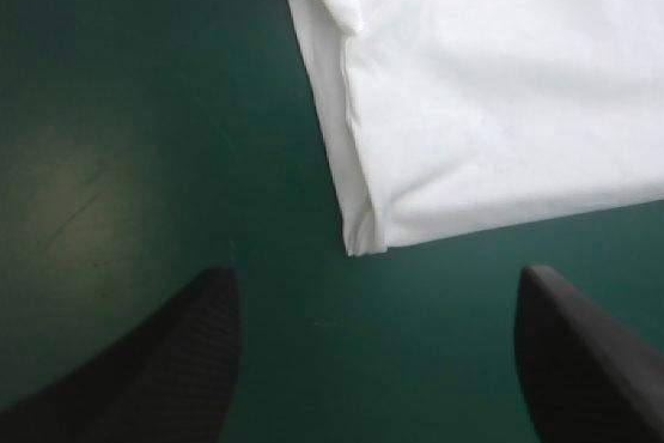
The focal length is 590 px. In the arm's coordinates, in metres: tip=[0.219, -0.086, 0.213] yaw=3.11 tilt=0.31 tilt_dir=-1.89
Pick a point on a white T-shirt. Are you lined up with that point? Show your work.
White T-shirt: at (523, 58)
Spot straight below the gripper: (352, 207)
Offset right in the picture ≈ 0.075 m
Offset up in the picture ≈ 0.061 m
Picture right, in the arm's axes = (cos(yaw), sin(yaw)) = (cos(3.11), sin(3.11)) = (-1.000, 0.032)
Picture up, in the arm's axes = (-sin(yaw), cos(yaw)) = (-0.032, -1.000)
Move = offset right * picture right + offset up * picture up = 0.075 * (-1.000, 0.032) + 0.061 * (-0.032, -1.000) = (-0.077, -0.059) m
Goal = tip + move = (0.219, -0.086) + (-0.077, -0.059) = (0.142, -0.145) m
Distance to move = sqrt((-0.077)^2 + (-0.059)^2) = 0.097 m
Lined up (within 0.02 m)? 0.097 >= 0.02, so no
